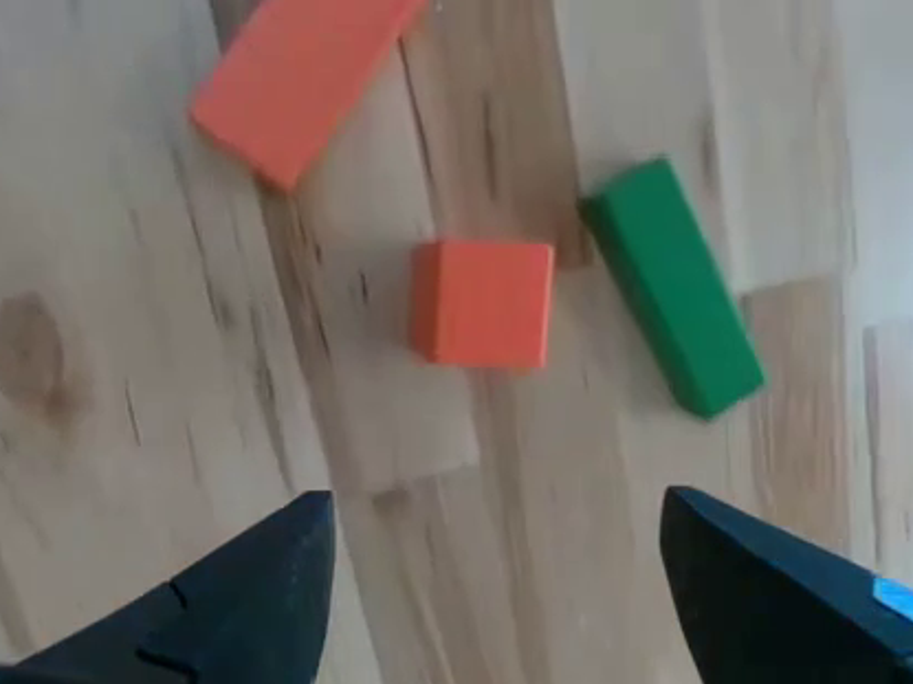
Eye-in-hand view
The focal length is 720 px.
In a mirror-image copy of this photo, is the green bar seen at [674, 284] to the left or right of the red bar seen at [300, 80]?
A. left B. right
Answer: A.
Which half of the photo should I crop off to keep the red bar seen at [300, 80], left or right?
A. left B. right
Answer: B.
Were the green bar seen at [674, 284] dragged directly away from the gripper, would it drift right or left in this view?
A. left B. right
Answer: B.
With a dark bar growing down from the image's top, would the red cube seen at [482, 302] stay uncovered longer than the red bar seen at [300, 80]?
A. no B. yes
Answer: B.
